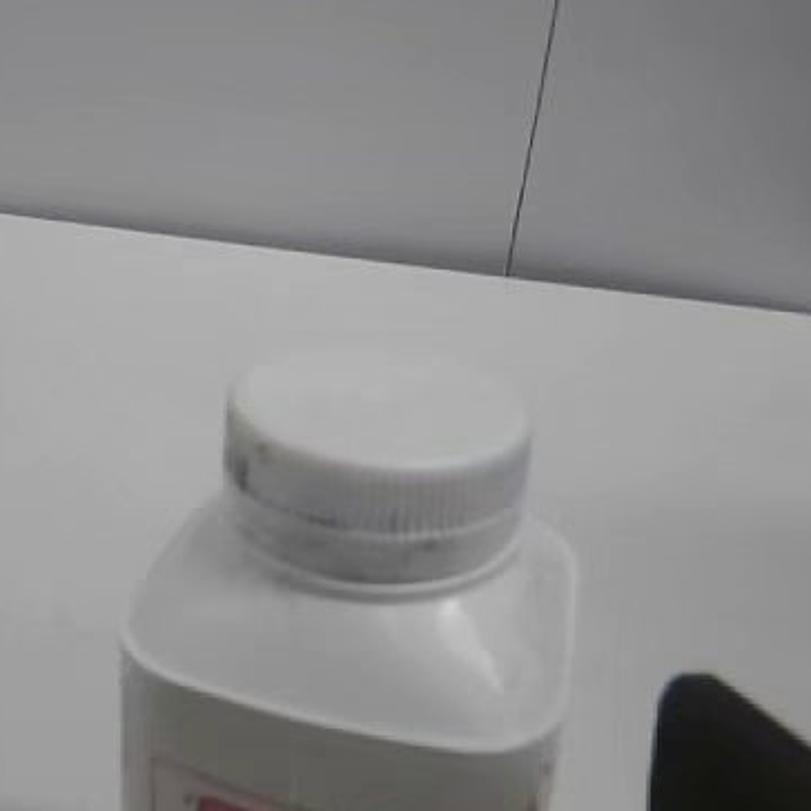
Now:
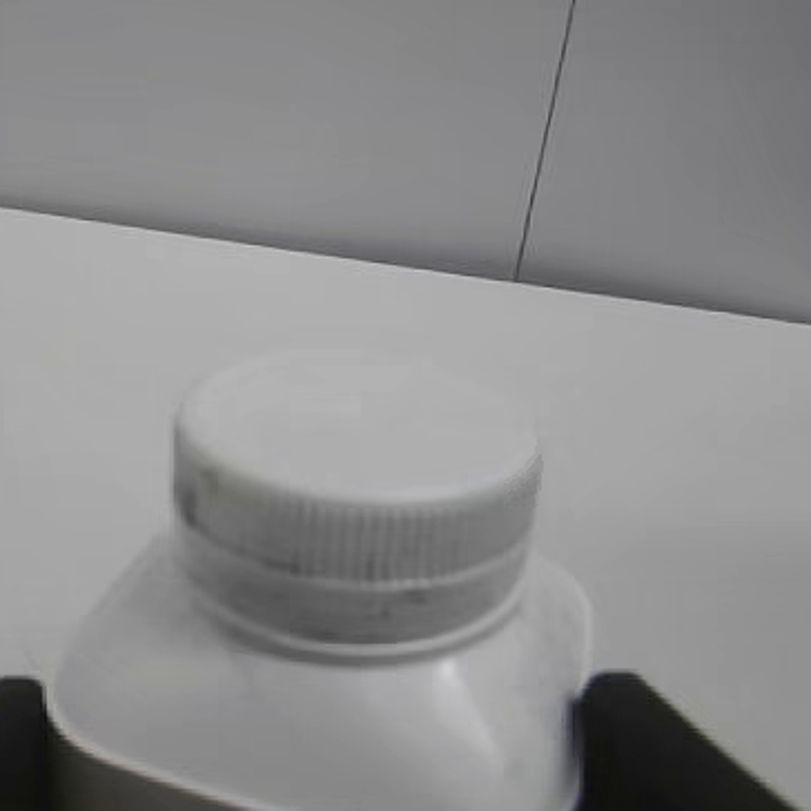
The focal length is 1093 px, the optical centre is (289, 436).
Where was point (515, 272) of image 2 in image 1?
[507, 268]
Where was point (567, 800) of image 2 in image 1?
[555, 710]
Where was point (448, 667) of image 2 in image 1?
[456, 603]
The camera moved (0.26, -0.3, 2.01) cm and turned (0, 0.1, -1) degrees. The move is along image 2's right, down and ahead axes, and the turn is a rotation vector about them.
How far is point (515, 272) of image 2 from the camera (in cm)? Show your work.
Match in image 1: (507, 268)
Lens distortion: small
Corrected for the turn = (507, 268) rotated by (0, -0.1, 1) degrees = (508, 272)
Parallax in x = 508 − 515 = -7 px, too small to triangulate
Estimated depth ≈ 56.8 cm
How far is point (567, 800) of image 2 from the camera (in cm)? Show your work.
Match in image 1: (555, 710)
Lens distortion: small
Corrected for the turn = (555, 710) rotated by (0, -0.1, 1) degrees = (548, 714)
Parallax in y = 714 − 800 = -86 px
Pixels from centre = 714 − 436 = 278 px
Depth = (focal length × move down − pixels from centre × move ahead) / parallax = (1093 × (-0.3) − 278 × 2.01) / (-86) = (-327.9 − 558.78) / (-86) = -886.68 / (-86) = 10.3 cm
